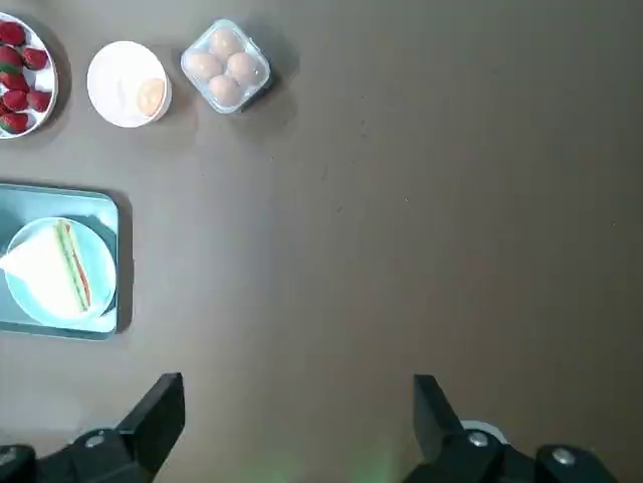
What is the distance between the camera and pixel 549,256? (Unit: cm) A rough figure will do. Don't use digits.
sixty-one centimetres
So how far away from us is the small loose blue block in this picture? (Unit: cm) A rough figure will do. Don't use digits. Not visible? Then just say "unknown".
unknown
